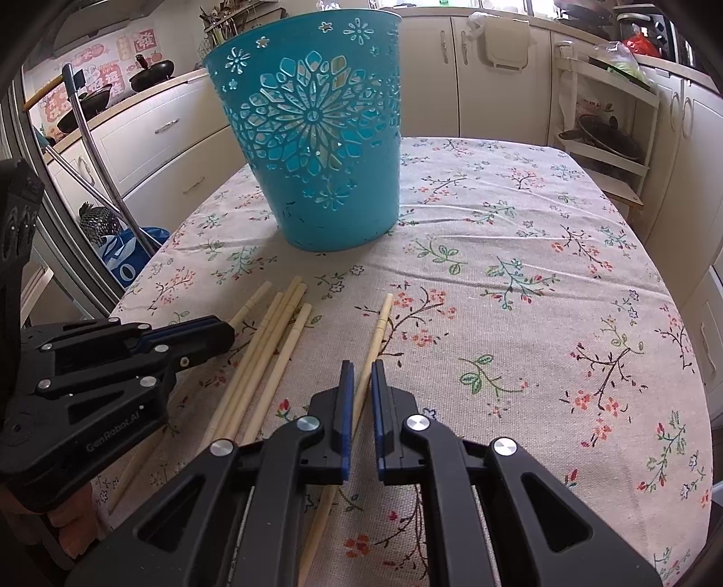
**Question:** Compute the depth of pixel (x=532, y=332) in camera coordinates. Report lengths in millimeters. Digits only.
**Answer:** 129

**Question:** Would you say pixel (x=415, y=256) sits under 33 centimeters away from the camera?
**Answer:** Yep

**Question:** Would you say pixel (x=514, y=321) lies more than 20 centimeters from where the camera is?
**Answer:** Nope

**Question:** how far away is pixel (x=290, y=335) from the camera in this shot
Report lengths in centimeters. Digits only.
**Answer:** 15.0

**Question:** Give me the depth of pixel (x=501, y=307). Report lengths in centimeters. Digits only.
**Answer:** 14.3

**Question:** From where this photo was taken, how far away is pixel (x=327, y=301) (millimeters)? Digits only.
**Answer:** 167

